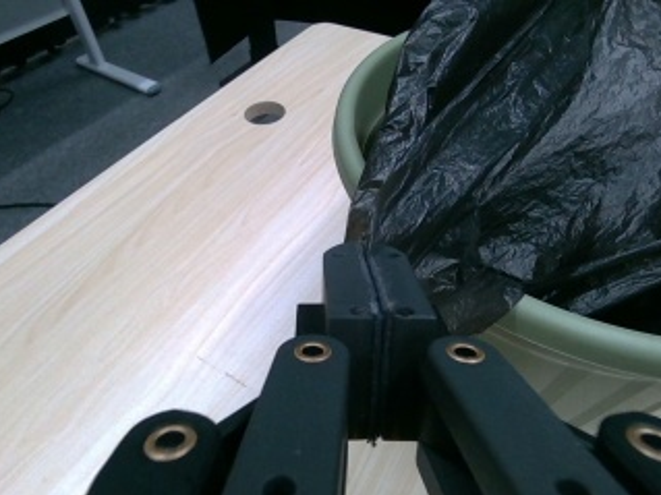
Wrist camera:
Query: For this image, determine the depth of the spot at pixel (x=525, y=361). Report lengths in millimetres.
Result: ~166 mm.
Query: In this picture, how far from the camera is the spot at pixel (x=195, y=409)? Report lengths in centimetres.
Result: ~31.0 cm.
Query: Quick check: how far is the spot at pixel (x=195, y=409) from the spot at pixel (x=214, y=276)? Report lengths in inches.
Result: ~4.5 in.
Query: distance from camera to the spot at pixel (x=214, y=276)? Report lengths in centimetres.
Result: ~38.5 cm.
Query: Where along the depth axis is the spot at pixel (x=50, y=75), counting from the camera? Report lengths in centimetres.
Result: ~200.2 cm.
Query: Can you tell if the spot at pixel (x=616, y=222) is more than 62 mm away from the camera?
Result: Yes.
